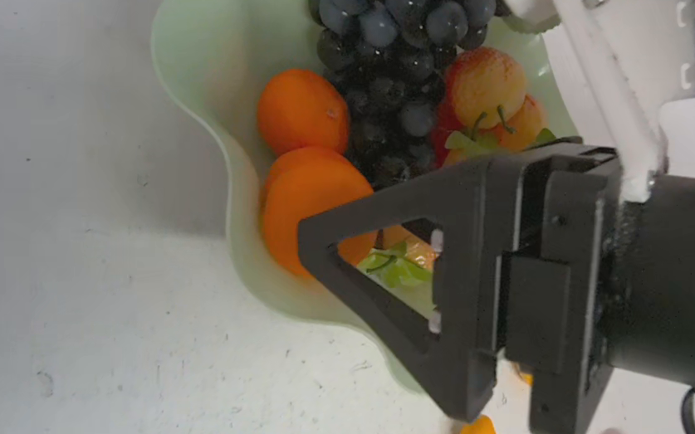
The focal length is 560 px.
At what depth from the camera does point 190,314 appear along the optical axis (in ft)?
0.78

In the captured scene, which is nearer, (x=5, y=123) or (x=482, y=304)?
(x=482, y=304)

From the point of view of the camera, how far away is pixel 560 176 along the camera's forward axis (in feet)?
0.42

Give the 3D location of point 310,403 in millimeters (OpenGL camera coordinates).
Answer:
(-14, -78, -256)

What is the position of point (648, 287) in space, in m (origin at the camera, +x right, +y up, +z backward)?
(0.076, -0.017, -0.130)

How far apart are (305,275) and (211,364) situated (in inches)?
2.19

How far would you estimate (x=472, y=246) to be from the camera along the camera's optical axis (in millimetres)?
134

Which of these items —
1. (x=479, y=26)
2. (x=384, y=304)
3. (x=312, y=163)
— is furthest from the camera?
(x=479, y=26)

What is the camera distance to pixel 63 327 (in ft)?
0.70

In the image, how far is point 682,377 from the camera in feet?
0.43

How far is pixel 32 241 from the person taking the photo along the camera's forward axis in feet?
0.71

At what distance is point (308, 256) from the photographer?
180 millimetres

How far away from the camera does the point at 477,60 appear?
0.864 feet

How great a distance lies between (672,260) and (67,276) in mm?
199

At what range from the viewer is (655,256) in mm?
129

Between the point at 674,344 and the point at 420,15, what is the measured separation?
16.4 centimetres

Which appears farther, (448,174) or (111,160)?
(111,160)

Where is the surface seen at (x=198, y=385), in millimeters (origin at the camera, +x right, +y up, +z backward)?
(-56, -62, -234)

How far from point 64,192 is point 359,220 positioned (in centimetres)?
12.2

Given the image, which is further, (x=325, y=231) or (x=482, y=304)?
(x=325, y=231)

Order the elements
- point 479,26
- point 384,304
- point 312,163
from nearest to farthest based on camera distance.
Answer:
point 384,304 → point 312,163 → point 479,26

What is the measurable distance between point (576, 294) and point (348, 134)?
0.529 ft

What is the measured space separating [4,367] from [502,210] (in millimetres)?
170
